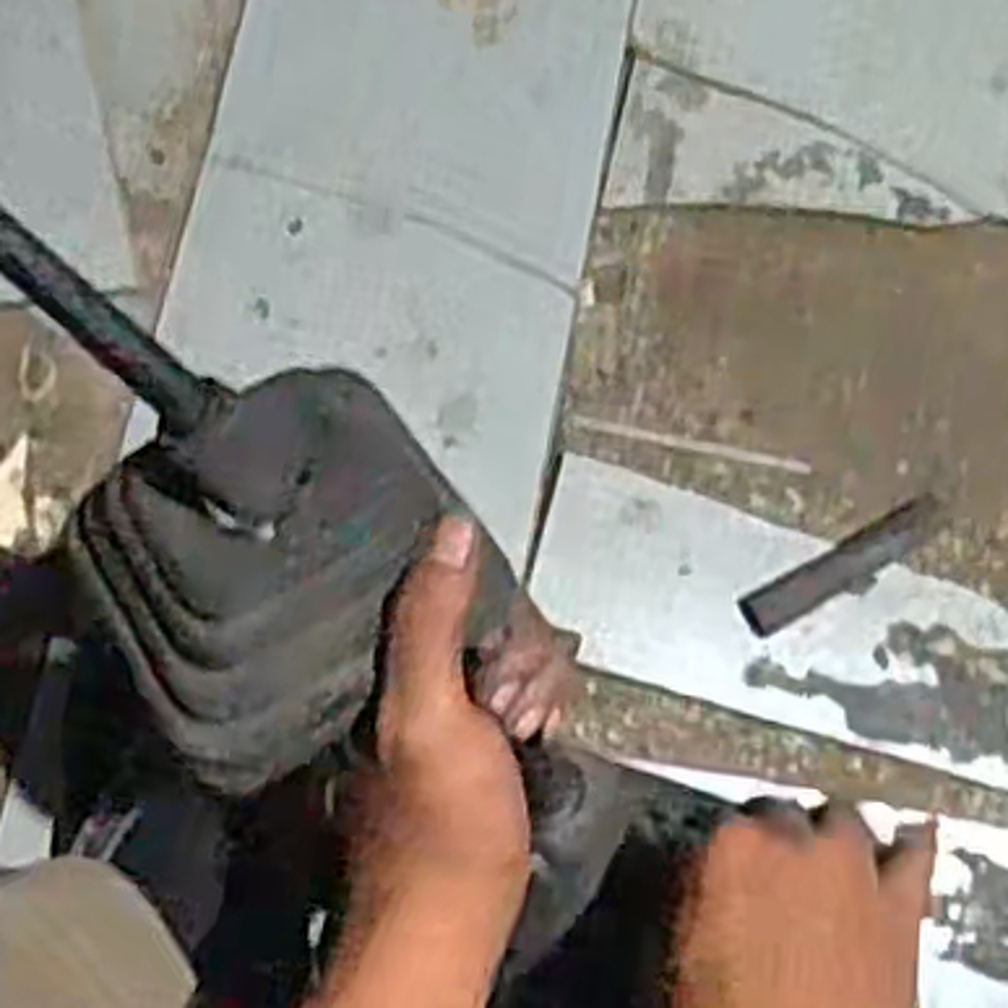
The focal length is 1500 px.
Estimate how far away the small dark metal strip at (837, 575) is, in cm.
67.8
